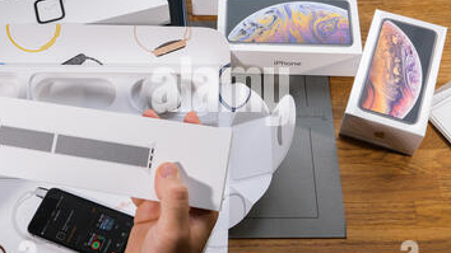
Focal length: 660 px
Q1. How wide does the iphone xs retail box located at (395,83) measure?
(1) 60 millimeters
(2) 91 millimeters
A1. (2)

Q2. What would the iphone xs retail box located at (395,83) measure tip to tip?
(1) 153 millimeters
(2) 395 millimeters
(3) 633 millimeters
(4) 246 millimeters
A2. (1)

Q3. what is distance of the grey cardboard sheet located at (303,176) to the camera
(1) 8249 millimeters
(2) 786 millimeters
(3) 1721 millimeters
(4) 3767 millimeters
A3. (2)

